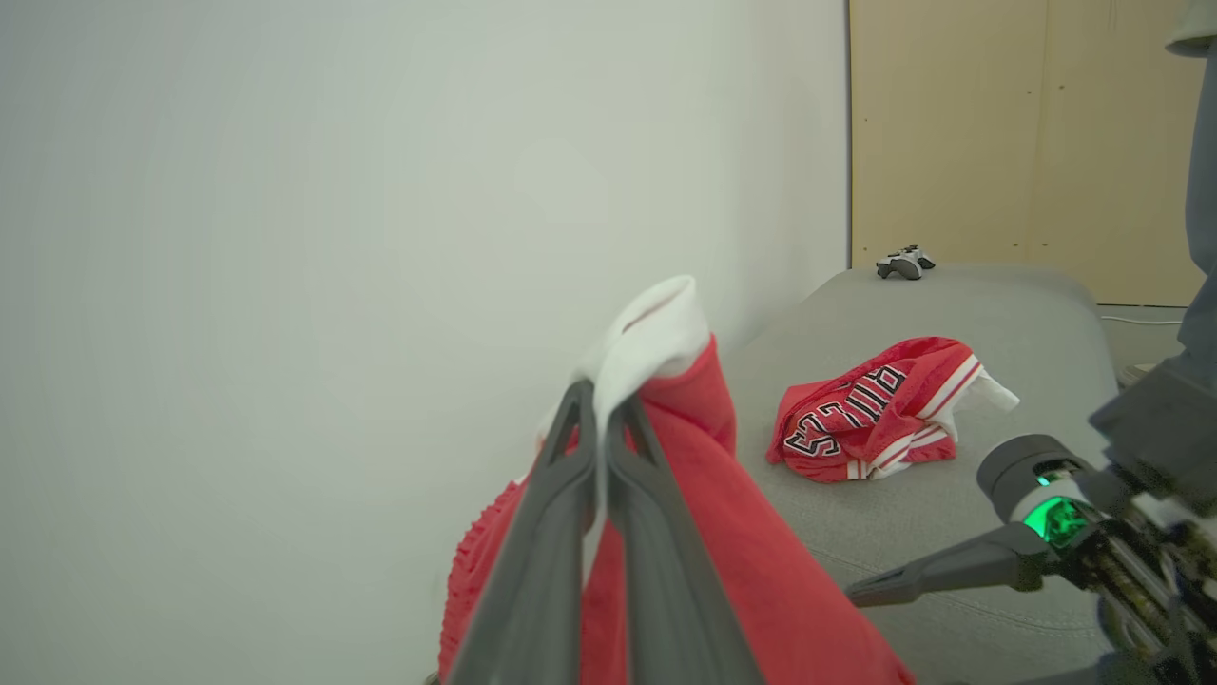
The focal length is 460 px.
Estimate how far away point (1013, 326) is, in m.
0.819
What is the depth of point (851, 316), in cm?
99.0
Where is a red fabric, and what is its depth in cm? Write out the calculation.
Position in the image: (856, 426)
Edge pixels: (863, 364), (887, 471)
Apparent span = sqrt((887 - 863)^2 + (471 - 364)^2) = 110 px
Real span ≈ 12.5 cm
Distance from the camera = focal length * real span / apparent span = 460 * 12.5 / 110 = 52.3 cm
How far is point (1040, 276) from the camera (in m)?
1.035
